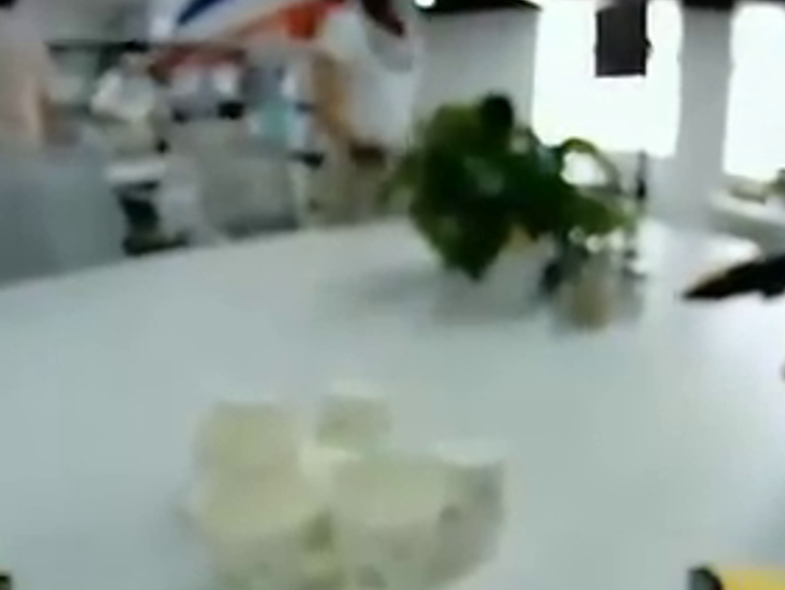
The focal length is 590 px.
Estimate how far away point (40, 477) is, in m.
0.46
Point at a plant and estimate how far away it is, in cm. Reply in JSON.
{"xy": [482, 185], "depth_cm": 77.6}
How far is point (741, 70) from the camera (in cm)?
367.5
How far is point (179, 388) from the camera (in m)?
0.63
